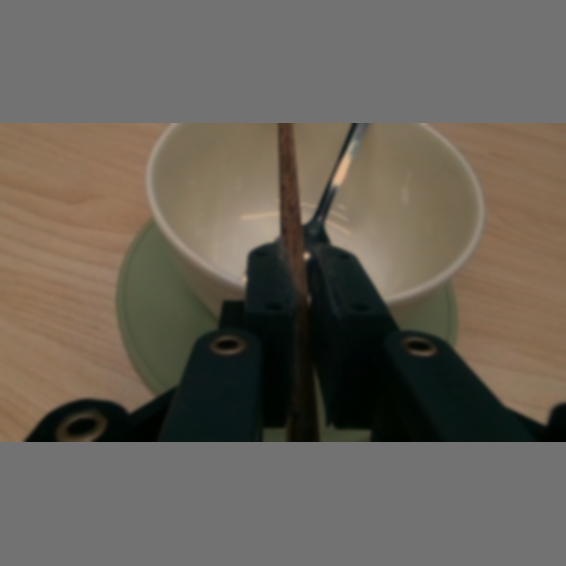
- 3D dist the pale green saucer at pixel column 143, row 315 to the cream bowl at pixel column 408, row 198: 0.129 m
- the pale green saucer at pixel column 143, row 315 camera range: 0.187 m
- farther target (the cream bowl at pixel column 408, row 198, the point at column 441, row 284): The cream bowl at pixel column 408, row 198
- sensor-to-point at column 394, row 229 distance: 0.200 m
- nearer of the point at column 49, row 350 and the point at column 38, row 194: The point at column 49, row 350
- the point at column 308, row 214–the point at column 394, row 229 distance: 0.043 m
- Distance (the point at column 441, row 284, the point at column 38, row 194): 0.219 m
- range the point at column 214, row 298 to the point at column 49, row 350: 0.088 m
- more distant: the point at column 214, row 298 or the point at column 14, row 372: The point at column 14, row 372
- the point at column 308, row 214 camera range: 0.214 m
